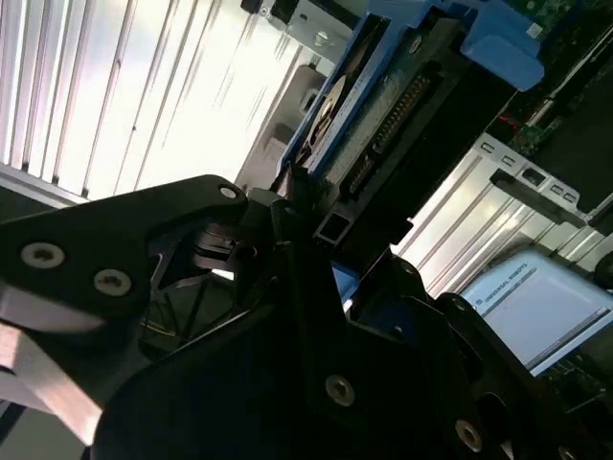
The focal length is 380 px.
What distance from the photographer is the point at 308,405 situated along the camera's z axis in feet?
0.20

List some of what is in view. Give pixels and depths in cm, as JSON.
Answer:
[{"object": "disk", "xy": [383, 106], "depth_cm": 10.8}]

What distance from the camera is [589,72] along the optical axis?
40.7cm

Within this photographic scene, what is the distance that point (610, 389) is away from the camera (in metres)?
1.85

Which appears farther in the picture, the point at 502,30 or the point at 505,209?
the point at 505,209

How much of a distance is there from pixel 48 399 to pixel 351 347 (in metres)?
0.06

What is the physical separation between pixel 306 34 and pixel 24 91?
13.60 inches

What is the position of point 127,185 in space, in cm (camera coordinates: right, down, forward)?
(-24.2, -5.9, 51.8)

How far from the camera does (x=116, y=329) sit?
63mm

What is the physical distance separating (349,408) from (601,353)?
7.442 feet

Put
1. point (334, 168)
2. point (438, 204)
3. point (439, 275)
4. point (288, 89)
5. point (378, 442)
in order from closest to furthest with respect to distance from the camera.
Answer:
point (378, 442) → point (334, 168) → point (288, 89) → point (438, 204) → point (439, 275)

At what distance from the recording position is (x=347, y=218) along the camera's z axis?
0.367ft

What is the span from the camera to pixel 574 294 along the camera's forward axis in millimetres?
558

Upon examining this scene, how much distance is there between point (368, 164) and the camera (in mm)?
108

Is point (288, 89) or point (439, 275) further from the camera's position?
point (439, 275)

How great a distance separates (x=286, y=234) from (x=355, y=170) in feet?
0.09

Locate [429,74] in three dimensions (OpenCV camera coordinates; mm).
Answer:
(31, -39, 95)

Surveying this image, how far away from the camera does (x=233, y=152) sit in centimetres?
48.9
